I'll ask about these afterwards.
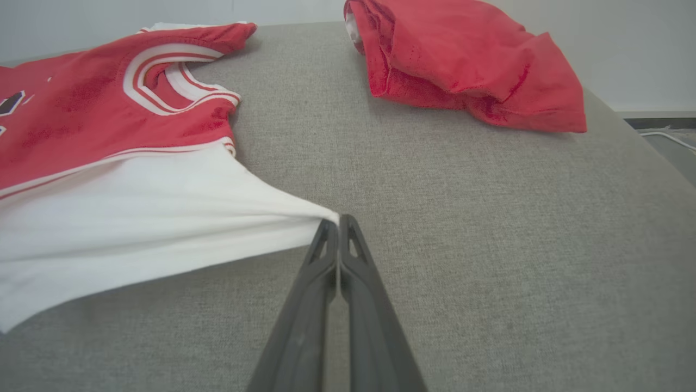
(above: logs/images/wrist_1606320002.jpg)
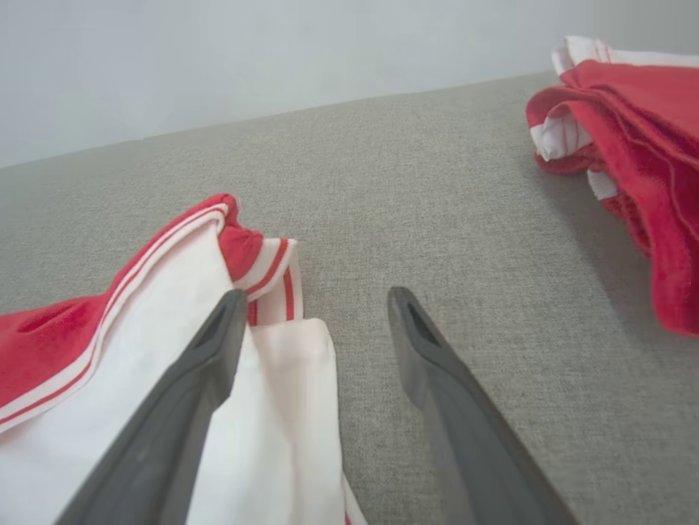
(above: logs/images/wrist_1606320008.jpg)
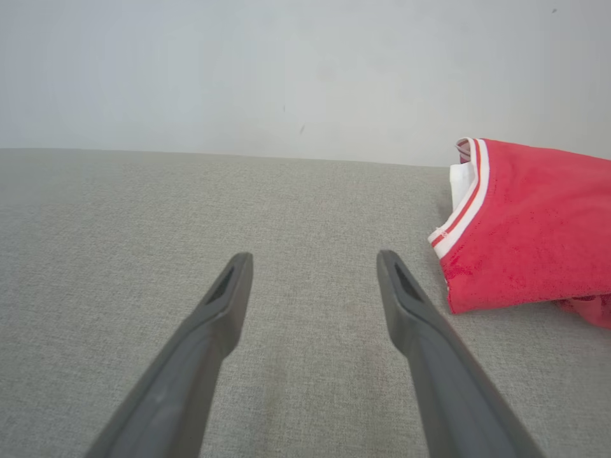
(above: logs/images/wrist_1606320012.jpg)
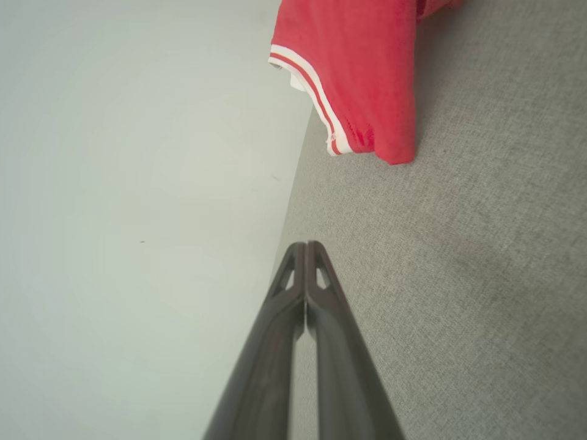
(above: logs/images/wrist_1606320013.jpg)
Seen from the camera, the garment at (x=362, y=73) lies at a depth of 13.3 cm.
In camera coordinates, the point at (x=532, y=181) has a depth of 9.8 cm.
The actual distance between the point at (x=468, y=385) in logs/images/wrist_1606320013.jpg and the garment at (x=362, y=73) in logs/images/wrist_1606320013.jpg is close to 14.1 cm.
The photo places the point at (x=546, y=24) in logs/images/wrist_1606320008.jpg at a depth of 38.4 cm.
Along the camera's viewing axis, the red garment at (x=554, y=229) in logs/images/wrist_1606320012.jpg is 17.4 cm out.
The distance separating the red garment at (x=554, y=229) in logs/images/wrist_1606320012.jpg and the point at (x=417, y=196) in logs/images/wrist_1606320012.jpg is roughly 15.1 cm.
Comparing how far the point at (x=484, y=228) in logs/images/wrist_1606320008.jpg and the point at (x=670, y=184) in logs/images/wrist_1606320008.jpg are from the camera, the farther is the point at (x=484, y=228) in logs/images/wrist_1606320008.jpg.
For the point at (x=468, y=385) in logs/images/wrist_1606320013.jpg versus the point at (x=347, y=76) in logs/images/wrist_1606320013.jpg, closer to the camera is the point at (x=468, y=385) in logs/images/wrist_1606320013.jpg.
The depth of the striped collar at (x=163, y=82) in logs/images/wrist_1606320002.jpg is 21.3 cm.
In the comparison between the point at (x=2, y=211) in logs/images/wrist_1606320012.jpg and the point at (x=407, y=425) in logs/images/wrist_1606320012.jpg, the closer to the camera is the point at (x=407, y=425) in logs/images/wrist_1606320012.jpg.
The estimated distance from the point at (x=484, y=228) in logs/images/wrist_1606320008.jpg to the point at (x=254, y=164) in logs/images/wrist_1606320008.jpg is 15.7 cm.
